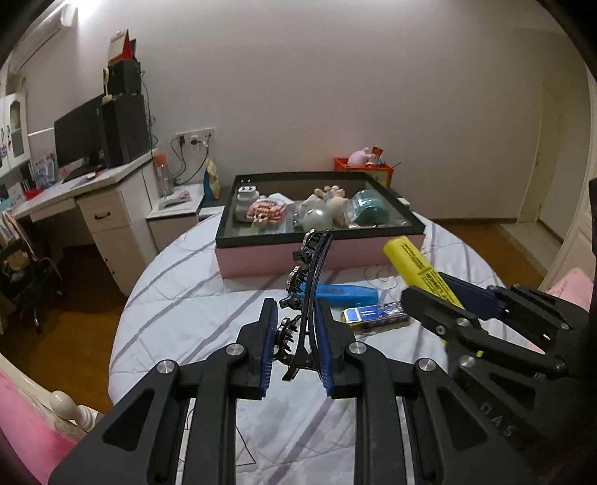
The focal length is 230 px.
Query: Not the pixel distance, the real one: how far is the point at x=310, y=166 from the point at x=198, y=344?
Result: My estimate is 1334mm.
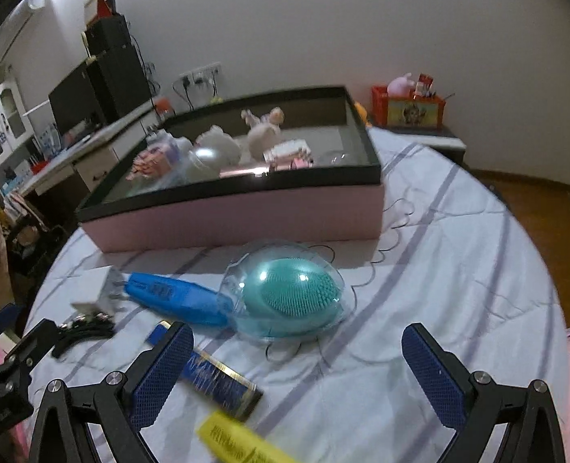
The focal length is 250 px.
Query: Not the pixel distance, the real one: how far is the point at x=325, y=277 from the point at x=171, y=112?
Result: My estimate is 1362mm.
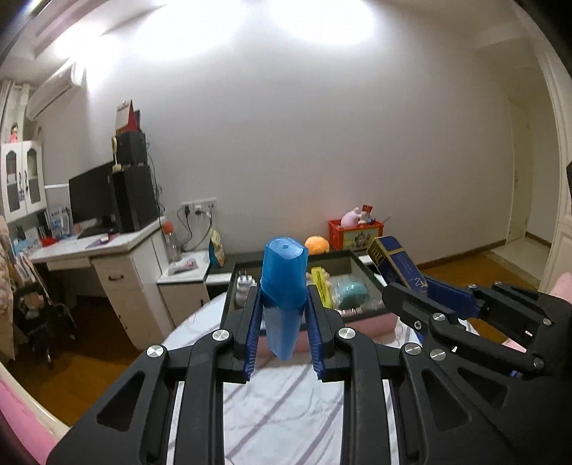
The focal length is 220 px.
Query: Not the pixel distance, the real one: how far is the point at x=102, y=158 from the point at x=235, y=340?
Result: My estimate is 1812mm.
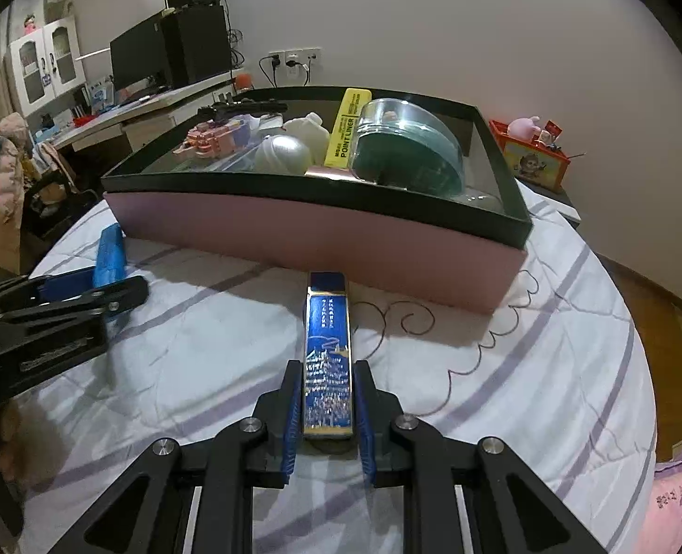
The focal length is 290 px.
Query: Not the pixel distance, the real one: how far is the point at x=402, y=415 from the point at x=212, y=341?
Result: My estimate is 96mm.
